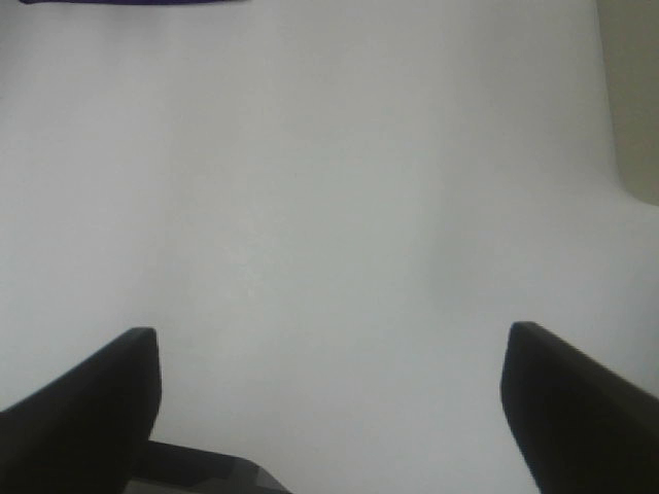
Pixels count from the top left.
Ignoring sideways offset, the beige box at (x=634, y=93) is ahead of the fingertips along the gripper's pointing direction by 25 centimeters.
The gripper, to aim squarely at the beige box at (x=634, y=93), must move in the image up.
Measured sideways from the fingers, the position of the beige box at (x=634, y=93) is 21 centimeters to the right.
